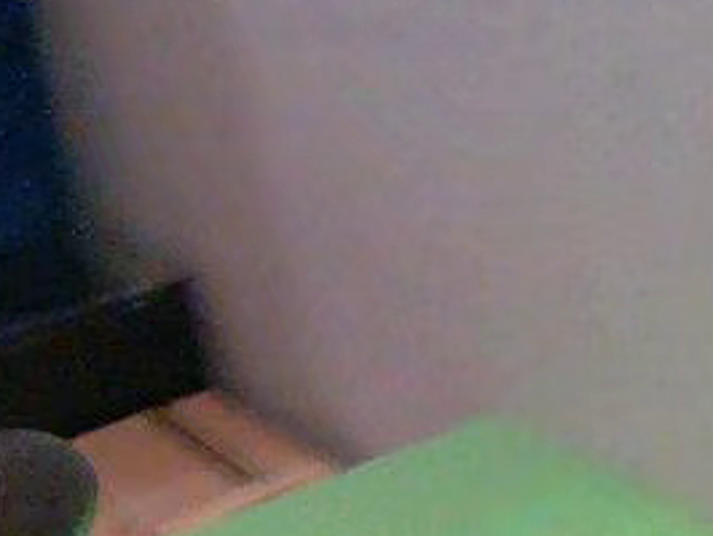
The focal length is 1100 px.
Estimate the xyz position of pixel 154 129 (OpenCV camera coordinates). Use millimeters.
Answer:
(-167, -111, 910)

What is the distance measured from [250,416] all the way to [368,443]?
0.481 ft

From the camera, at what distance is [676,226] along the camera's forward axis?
0.50 meters

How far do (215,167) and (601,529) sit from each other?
0.44 meters

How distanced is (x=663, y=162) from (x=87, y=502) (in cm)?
43.7

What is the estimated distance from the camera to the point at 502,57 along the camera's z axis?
0.56 meters

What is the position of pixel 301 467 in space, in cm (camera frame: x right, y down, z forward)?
(-4.0, 14.8, 78.7)

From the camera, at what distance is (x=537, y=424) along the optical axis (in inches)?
24.30

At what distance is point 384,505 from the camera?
0.56m

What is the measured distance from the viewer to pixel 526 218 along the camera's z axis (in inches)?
22.84

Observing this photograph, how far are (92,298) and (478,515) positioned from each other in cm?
45.1

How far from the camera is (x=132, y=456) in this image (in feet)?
2.71

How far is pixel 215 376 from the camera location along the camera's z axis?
0.94 metres

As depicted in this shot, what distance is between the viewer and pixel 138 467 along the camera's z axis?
2.649ft

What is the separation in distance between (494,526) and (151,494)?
0.33m

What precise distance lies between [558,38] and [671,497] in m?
0.23

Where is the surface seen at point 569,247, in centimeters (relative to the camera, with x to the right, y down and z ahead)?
(10.8, -0.9, 55.9)

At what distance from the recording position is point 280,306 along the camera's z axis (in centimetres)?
82.6
